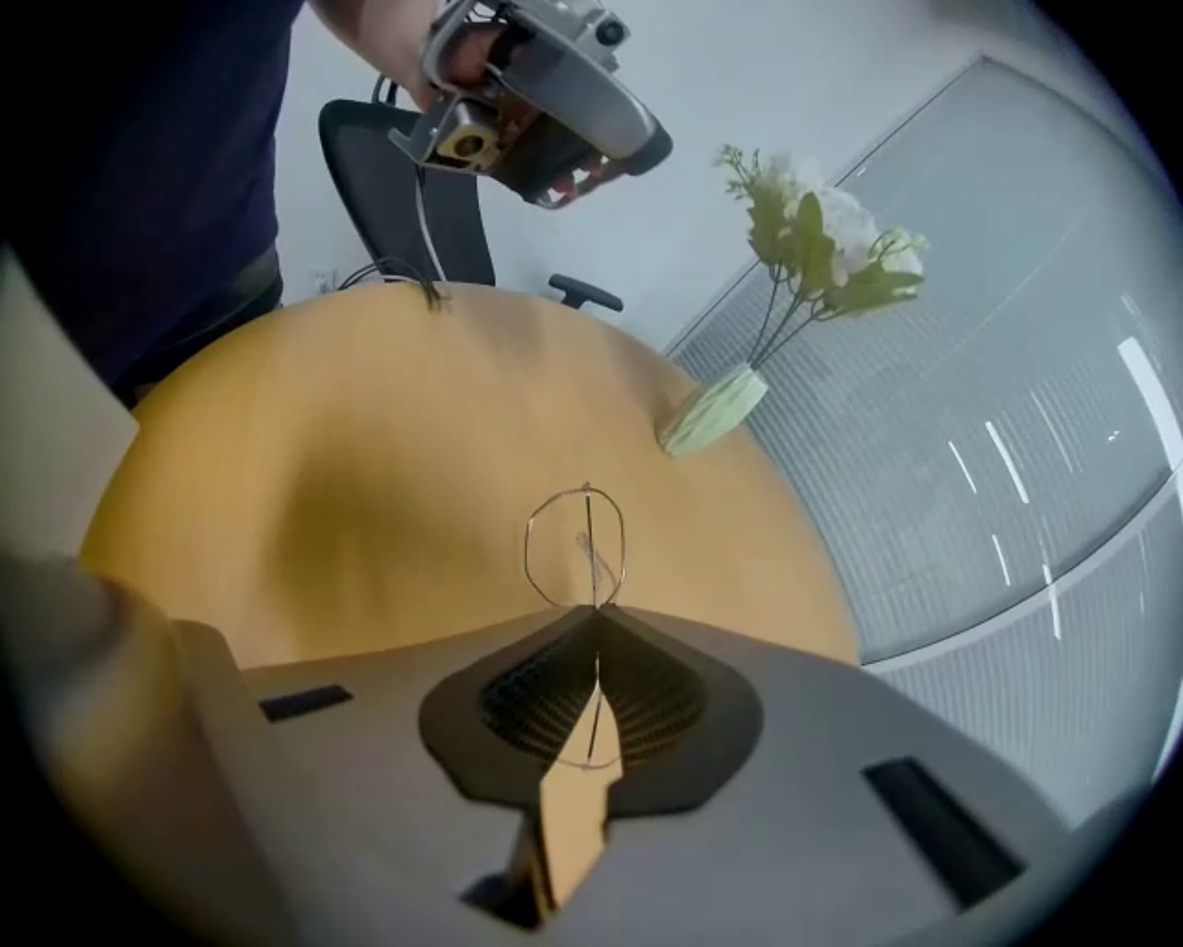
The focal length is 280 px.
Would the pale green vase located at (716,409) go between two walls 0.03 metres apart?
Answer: no
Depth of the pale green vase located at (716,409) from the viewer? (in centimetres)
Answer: 25.4
